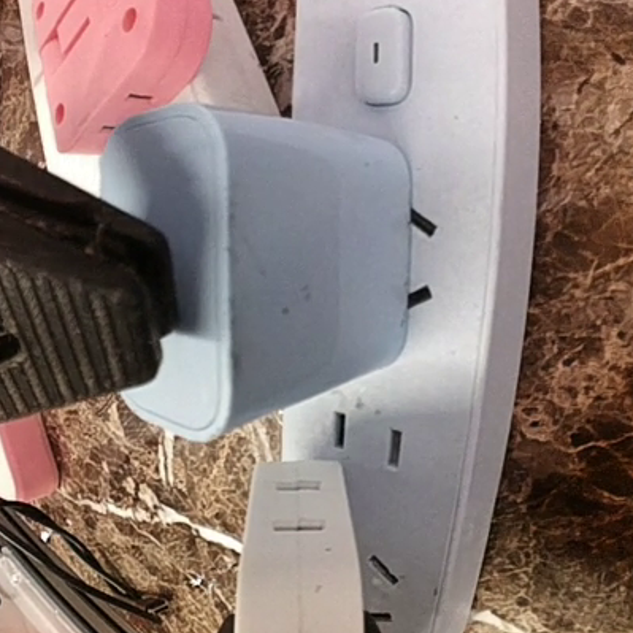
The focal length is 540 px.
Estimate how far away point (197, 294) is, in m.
0.062
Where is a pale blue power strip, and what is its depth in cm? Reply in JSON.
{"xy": [454, 327], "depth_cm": 8.7}
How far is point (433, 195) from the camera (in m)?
0.084
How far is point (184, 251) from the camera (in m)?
0.062
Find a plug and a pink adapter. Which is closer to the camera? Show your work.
Plug: pixel (264, 264), depth ≈ 6.3 cm
Pink adapter: pixel (121, 42), depth ≈ 10.0 cm
Depths: 6.3 < 10.0
Closer to the camera: plug
